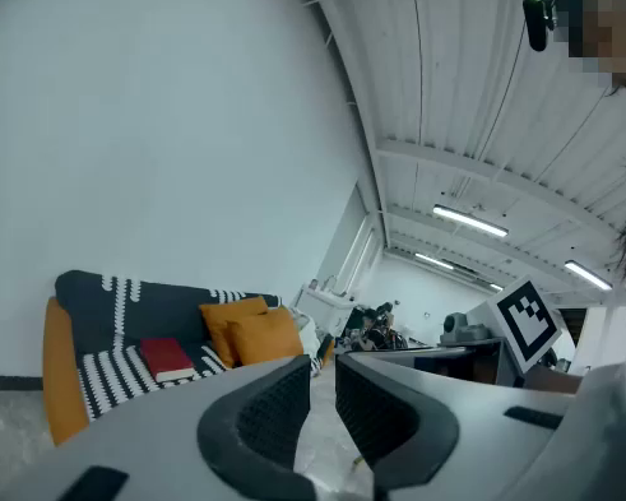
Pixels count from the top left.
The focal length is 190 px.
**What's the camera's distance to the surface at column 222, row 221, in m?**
1.077 m

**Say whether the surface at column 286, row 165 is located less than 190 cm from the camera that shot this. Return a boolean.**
True

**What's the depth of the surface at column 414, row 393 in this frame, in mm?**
60 mm

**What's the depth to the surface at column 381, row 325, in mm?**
2117 mm

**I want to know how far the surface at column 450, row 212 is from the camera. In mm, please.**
2313 mm

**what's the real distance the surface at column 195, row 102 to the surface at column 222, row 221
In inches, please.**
25.1 in

